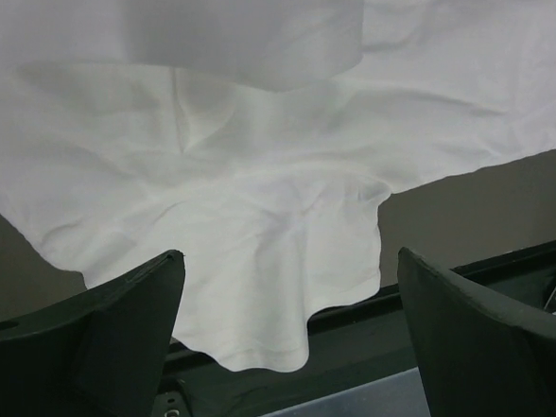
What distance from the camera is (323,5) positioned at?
17.9 cm

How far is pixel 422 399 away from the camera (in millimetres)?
488

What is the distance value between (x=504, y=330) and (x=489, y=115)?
0.714ft

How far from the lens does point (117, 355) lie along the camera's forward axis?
94 millimetres

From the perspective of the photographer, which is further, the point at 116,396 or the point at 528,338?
the point at 116,396

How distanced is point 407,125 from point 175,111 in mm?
141

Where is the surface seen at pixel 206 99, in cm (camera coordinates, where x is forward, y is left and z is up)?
(19.2, 3.7, 5.6)

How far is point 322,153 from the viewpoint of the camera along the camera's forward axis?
229mm

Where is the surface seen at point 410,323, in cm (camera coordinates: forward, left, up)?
(13.1, -4.8, -4.1)

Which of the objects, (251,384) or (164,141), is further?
(251,384)

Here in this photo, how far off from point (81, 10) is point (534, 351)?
192 millimetres

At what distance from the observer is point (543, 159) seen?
0.288 meters

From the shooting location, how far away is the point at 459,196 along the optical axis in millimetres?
287

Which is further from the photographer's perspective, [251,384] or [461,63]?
[251,384]

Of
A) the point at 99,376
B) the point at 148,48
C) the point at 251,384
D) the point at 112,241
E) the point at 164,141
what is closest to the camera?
the point at 99,376

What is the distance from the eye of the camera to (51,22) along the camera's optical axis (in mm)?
156

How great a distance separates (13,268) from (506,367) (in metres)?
0.253

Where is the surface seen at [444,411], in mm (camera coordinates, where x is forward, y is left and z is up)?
(101, -47, -57)

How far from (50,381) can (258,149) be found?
0.165m

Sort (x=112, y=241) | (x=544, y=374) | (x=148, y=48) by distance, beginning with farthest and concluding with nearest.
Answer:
(x=112, y=241) > (x=148, y=48) > (x=544, y=374)

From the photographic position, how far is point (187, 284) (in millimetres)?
263

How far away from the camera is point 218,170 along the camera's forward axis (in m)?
0.218
